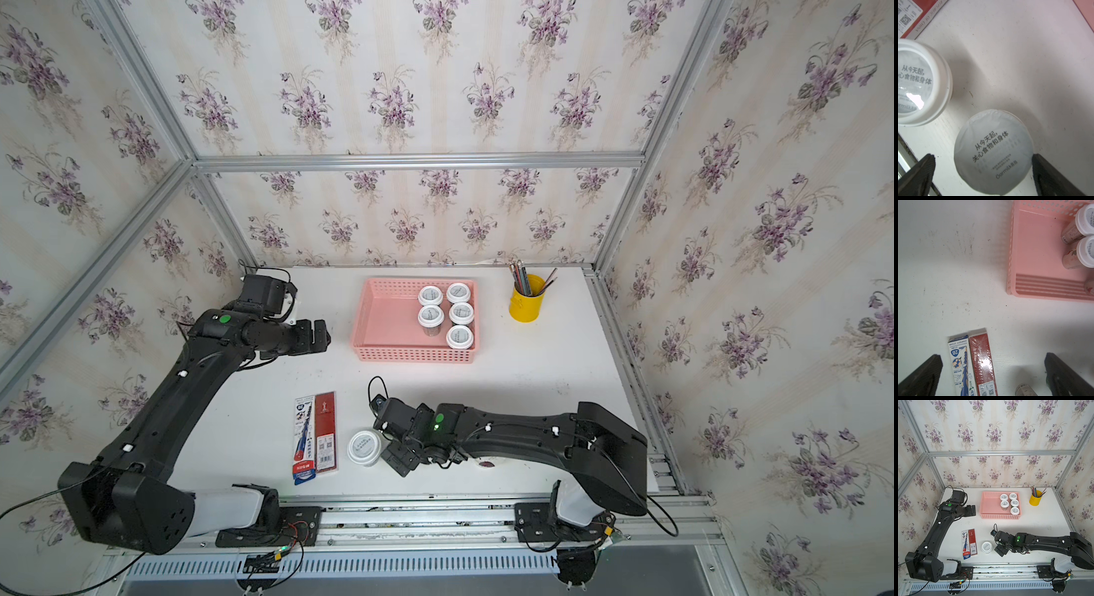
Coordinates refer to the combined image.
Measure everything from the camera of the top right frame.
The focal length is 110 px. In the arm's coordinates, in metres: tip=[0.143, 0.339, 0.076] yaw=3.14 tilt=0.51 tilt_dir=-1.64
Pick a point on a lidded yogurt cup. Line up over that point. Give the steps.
Lidded yogurt cup: at (904, 81)
Going straight down, the gripper lands at: (979, 136)
Offset right in the picture ≈ -0.070 m
Offset up in the picture ≈ 0.064 m
Picture right, in the arm's axes = (cos(yaw), sin(yaw)) = (cos(3.14), sin(3.14)) = (-1.000, 0.002)
Picture up, in the arm's axes = (-sin(yaw), cos(yaw)) = (-0.002, -1.000)
Move = offset right × picture right + offset up × picture up = -0.070 × (-1.000, 0.002) + 0.064 × (-0.002, -1.000) = (0.070, -0.064) m
Target = tip + move = (0.143, 0.339) + (0.070, -0.064) = (0.213, 0.275) m
Distance to move = √(0.070² + (-0.064)²) = 0.095 m
Lined up to begin with (within 0.02 m)? 0.095 ≥ 0.02, so no
